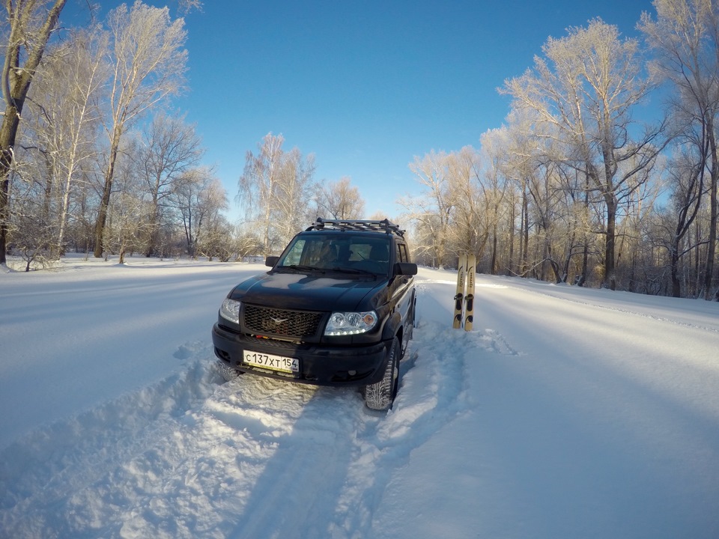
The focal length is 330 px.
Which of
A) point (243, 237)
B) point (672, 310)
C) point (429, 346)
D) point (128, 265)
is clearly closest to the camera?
point (429, 346)

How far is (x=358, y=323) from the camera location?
107 inches

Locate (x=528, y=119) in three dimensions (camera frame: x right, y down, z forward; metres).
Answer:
(10.14, -9.01, 19.61)

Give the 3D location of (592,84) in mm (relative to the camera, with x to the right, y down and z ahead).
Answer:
(11694, -9291, 16375)

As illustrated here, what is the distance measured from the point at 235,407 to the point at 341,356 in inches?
41.1

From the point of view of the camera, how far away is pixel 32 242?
9109mm

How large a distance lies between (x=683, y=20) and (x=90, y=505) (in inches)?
967

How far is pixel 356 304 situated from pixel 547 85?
20716 mm

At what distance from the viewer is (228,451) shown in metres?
2.24

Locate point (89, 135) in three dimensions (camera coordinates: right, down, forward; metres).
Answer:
(-15.39, -7.66, 18.62)

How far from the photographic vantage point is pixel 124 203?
1606 cm

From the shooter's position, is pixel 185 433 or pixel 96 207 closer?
pixel 185 433

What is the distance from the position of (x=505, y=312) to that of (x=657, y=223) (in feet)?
80.5

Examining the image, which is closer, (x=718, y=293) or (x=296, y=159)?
(x=718, y=293)

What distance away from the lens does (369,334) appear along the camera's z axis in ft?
8.97

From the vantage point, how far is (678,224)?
64.7ft

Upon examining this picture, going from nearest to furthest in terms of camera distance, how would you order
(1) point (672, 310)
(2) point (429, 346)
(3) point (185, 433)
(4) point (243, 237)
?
1. (3) point (185, 433)
2. (2) point (429, 346)
3. (1) point (672, 310)
4. (4) point (243, 237)

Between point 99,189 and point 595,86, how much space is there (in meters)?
30.6

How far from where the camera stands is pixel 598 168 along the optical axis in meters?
17.5

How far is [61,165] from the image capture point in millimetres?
15547

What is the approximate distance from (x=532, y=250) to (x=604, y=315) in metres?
27.6

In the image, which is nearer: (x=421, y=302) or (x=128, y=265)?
(x=421, y=302)

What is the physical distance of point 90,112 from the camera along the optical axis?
17.5 meters
